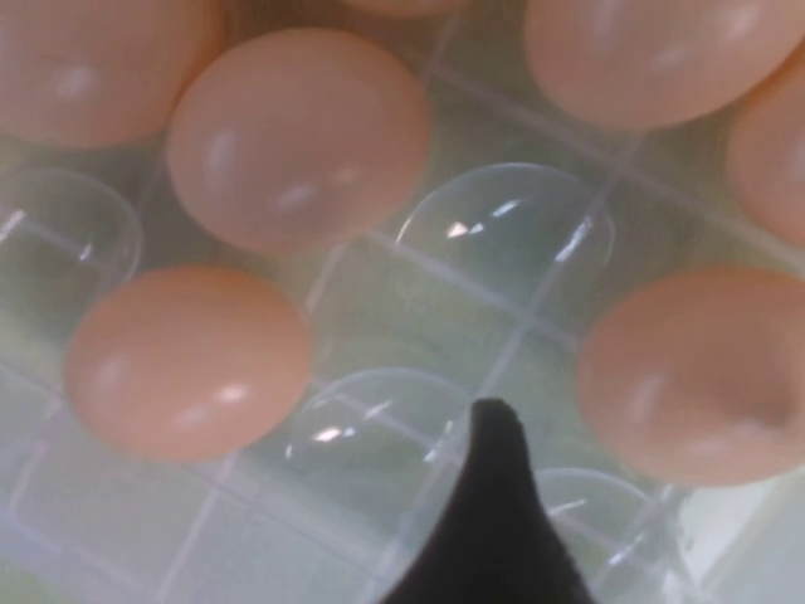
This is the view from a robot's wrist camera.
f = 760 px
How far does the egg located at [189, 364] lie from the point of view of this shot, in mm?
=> Around 144mm.
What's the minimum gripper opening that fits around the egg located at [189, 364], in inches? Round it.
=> Around 2in.
